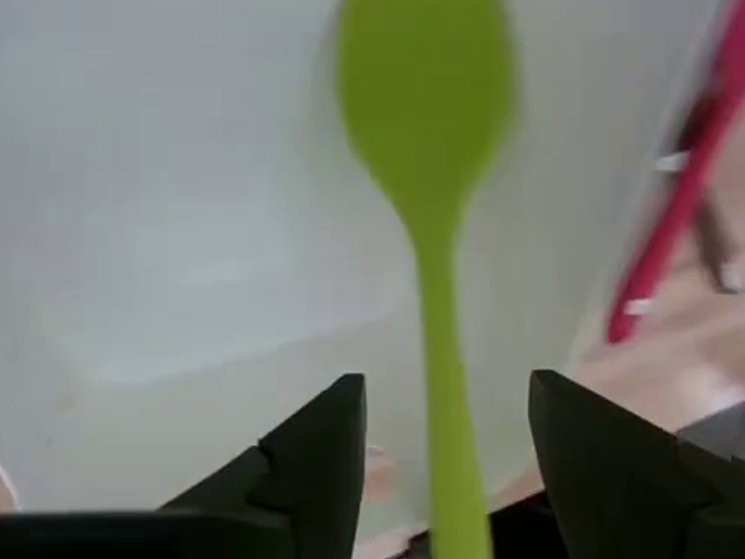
Report fingertip-to-green spoon @ (424, 55) range. Reply in plain English. Answer: The separation between the fingertips and the green spoon @ (424, 55) measures 8.1 centimetres.
